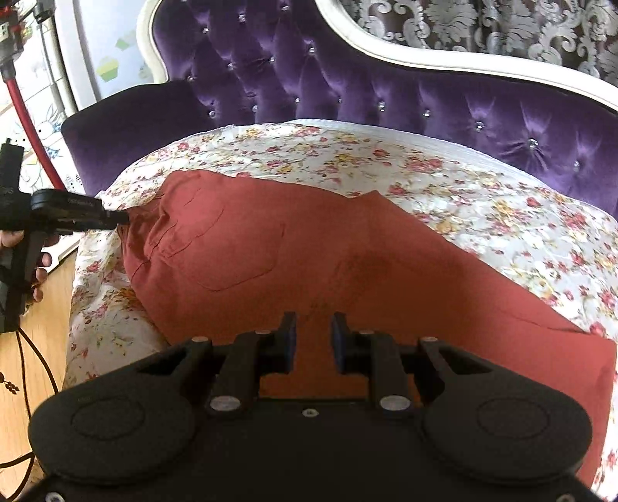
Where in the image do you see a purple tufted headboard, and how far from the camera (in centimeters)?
(386, 89), 46.3 centimeters

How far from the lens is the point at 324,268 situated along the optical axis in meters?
0.242

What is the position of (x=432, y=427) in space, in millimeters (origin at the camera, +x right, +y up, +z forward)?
(24, -34, 46)

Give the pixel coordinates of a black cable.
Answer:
(48, 370)

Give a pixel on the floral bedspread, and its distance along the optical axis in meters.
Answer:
(483, 201), 0.306 meters

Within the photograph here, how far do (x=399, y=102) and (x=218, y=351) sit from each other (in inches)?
20.67

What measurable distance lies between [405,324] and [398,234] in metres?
0.086

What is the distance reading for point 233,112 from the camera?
2.007 ft

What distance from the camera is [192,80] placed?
557 millimetres

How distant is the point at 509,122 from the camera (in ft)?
1.118

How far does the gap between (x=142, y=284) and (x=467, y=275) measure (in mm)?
299

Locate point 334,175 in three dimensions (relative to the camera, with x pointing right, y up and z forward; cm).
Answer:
(3.1, 10.5, 38.0)

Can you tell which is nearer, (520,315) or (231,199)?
(520,315)

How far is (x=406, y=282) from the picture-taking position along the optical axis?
21.9cm

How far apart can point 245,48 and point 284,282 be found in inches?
22.48

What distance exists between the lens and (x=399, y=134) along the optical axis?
455 mm

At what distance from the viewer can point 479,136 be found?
0.390 metres

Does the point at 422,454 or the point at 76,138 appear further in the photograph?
the point at 76,138

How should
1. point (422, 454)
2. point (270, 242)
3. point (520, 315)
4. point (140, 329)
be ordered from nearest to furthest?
point (422, 454), point (520, 315), point (140, 329), point (270, 242)

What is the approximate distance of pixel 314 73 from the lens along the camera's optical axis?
51.3cm
